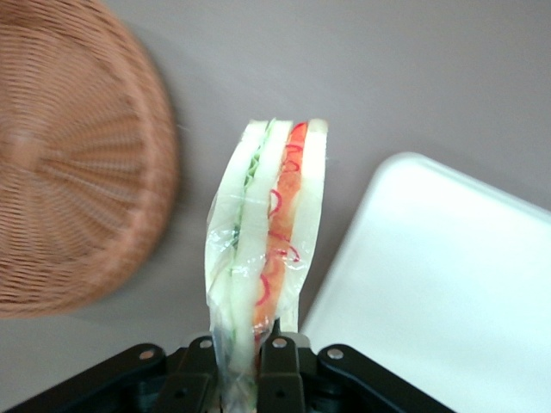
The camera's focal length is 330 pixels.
(1) Tell me how far into the scene the sandwich sits, measured from the camera. [centimeters] Reply in plain English. If it isn't there, say "none".
Solution: The sandwich is at a depth of 13.1cm.
(2) Is the point at (113,43) more distant from the camera than 50cm?
Solution: No
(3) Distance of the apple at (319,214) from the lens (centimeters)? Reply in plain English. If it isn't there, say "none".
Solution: none
(4) Has the cream tray at (448,292) got more than 60cm of space between it and the camera? If it isn't there, say "none".
Solution: No
(5) At which pixel can you see the reddish-brown basket, and how far away, in centimeters? If it isn't there, say "none".
Solution: (69,163), 31.1cm
(6) Can you estimate how far the point at (374,178) is from the point at (490,332) (centimeters)? Reply in plain English.
Solution: The Euclidean distance from the point at (490,332) to the point at (374,178) measures 21.1cm.
